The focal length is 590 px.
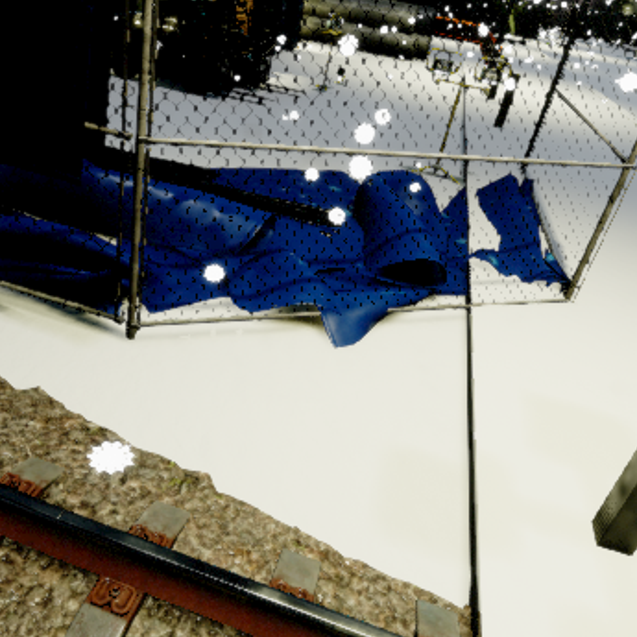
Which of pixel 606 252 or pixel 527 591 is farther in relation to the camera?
pixel 606 252

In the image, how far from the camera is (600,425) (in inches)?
175

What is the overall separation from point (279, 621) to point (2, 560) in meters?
1.29

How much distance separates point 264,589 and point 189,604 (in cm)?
35

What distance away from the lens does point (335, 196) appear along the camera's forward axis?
26.2 ft

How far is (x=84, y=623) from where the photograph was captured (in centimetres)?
244

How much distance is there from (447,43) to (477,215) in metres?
33.1

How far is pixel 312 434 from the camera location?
3904mm

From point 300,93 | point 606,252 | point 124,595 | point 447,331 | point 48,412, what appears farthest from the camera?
point 300,93

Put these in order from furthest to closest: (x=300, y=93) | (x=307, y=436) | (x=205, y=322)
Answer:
(x=300, y=93) → (x=205, y=322) → (x=307, y=436)

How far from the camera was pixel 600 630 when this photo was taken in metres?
2.98

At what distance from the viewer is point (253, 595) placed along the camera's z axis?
8.34 feet

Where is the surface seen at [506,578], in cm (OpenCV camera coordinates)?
(92, 130, 311)

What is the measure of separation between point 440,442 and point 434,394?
54 cm

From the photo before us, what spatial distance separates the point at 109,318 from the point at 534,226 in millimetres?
5388

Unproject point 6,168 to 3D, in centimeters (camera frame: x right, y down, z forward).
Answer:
(-331, -158, 591)

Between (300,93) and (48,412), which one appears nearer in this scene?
(48,412)

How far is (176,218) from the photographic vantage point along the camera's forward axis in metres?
5.59

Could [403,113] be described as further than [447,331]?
Yes

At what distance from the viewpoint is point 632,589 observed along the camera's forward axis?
323 centimetres

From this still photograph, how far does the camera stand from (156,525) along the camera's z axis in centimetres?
293

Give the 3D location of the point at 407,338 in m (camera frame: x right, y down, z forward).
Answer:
(0.74, 0.17, 5.23)

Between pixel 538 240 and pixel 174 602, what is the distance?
234 inches
